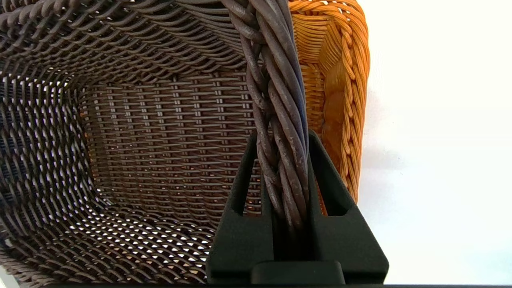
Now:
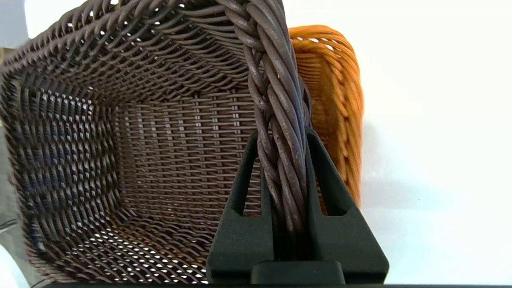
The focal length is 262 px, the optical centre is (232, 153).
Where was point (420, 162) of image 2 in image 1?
[380, 134]
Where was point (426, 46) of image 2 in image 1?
[399, 30]
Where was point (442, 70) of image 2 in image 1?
[409, 54]
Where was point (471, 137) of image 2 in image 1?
[422, 116]
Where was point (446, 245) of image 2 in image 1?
[390, 205]
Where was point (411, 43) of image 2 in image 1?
[387, 25]
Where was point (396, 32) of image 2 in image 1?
[376, 13]
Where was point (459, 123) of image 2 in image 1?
[415, 103]
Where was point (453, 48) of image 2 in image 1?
[420, 36]
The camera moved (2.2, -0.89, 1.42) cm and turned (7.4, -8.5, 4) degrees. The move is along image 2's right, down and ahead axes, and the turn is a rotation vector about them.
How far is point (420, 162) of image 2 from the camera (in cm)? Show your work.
Same point in image 1: (380, 134)
Lens distortion: too large to triangulate
Estimated depth ≈ 25.4 cm
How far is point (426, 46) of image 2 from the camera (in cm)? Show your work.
Same point in image 1: (399, 30)
Lens distortion: too large to triangulate
Estimated depth ≈ 24.0 cm
